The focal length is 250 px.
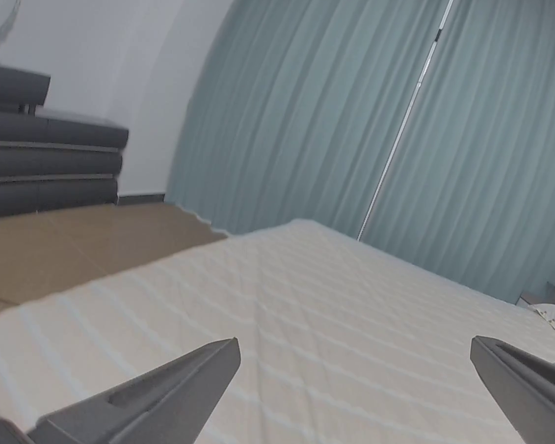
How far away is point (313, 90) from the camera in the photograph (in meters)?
1.638

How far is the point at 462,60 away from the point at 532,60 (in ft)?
1.769

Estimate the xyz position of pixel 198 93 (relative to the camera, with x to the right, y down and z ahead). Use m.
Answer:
(-0.699, -1.043, 2.021)

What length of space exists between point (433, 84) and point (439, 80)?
0.053 meters

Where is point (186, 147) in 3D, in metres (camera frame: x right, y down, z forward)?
(-0.787, -0.616, 2.147)

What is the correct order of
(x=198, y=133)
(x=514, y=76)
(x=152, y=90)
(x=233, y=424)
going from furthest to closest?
(x=198, y=133) > (x=152, y=90) > (x=514, y=76) > (x=233, y=424)

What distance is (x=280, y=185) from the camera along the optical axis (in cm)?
183.0

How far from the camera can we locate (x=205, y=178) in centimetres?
211.7

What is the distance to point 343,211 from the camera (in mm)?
1654

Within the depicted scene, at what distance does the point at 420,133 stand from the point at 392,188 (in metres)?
0.403

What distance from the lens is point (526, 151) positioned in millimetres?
1078

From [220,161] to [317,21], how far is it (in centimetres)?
128.6

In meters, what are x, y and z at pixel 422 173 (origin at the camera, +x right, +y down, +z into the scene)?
(0.901, -0.312, 1.409)

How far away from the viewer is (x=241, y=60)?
184.2cm

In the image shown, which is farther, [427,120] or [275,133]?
[275,133]

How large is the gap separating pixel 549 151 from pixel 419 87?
100.8 cm

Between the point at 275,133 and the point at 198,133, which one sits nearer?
the point at 275,133

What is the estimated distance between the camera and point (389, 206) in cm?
152.4

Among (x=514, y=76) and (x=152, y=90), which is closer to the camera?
(x=514, y=76)

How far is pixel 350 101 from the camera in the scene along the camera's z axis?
153.9 centimetres

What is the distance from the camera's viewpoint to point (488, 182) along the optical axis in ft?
4.030

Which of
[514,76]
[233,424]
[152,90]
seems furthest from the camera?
[152,90]

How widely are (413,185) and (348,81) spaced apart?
83.0 centimetres
